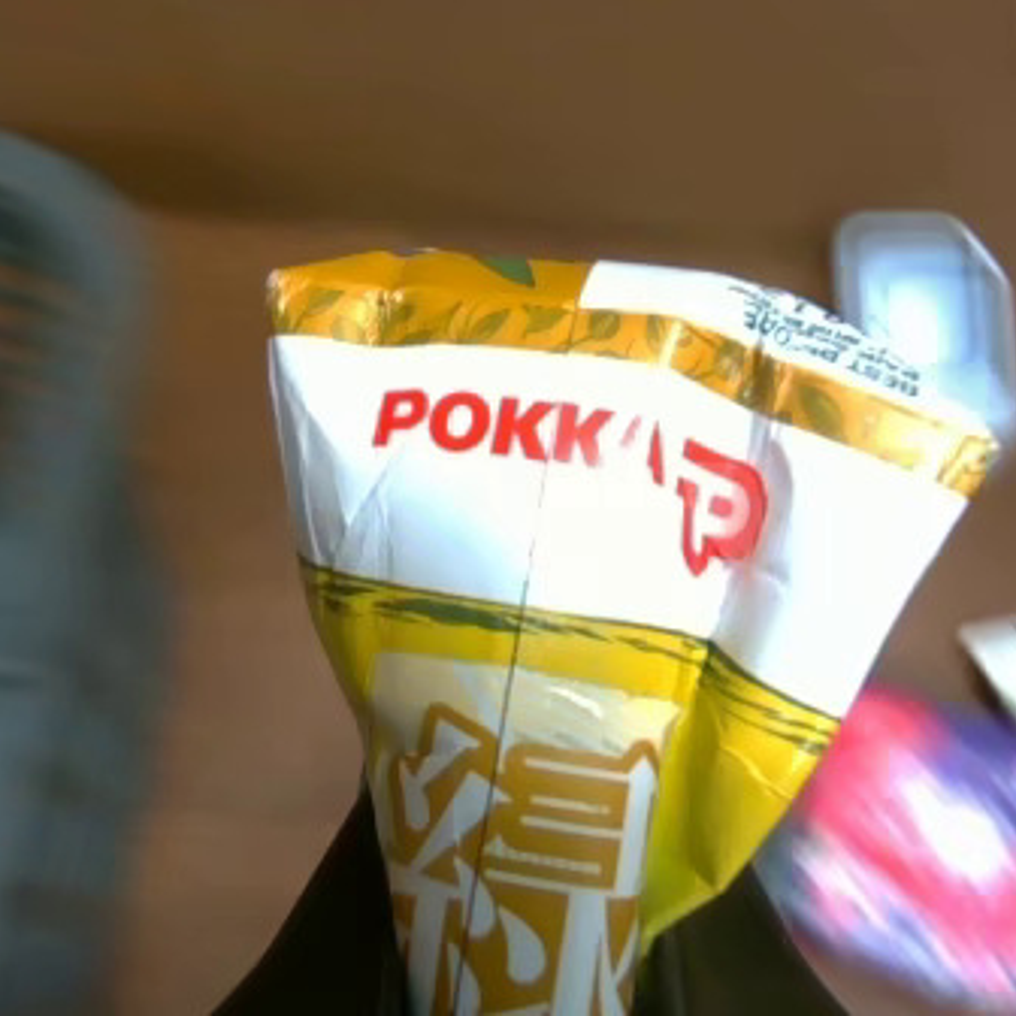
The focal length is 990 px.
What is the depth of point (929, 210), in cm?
61.1
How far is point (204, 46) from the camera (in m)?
0.558
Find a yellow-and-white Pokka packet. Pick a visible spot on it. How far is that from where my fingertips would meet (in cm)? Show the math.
Where the fingertips would meet: pixel (496, 823), depth ≈ 9.5 cm
Yellow-and-white Pokka packet: pixel (594, 624), depth ≈ 6.3 cm
Forward = object depth − fingertip depth = 6.3 − 9.5 = -3.2 cm
Right of the fingertips ≈ 0.7 cm
Down from the fingertips ≈ -2.4 cm
Total distance = √(forward² + right² + down²) = √((-3.2)² + 0.7² + (-2.4)²) = 4.1 cm
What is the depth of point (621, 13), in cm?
51.4
